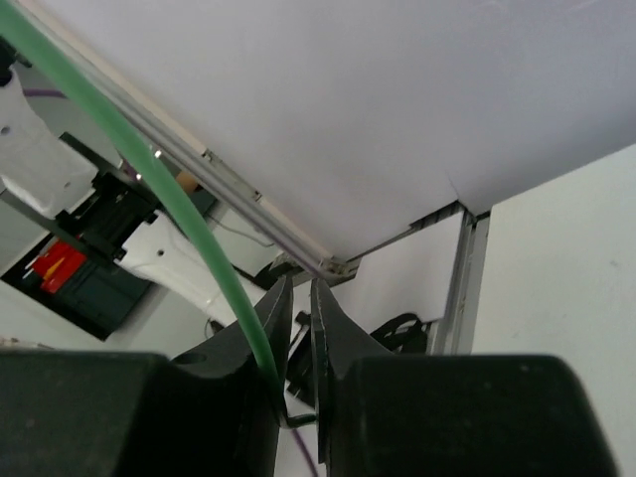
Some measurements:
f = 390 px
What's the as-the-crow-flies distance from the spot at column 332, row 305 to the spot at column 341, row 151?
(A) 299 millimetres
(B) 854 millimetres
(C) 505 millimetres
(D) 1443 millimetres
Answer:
C
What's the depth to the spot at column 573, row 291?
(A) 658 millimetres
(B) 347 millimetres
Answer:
B
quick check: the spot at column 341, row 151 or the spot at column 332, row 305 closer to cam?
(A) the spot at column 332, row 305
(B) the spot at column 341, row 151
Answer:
A
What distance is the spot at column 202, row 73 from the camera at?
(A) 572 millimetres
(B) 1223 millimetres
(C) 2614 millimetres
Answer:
A
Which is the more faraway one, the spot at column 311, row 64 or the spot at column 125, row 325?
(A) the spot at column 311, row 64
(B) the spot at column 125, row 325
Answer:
B
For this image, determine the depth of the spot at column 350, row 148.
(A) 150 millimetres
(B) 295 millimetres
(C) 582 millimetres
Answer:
C
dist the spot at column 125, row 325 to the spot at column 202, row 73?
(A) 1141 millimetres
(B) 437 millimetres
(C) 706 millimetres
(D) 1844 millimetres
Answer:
D
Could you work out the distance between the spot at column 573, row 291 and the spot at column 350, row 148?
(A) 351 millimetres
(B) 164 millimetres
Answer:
A
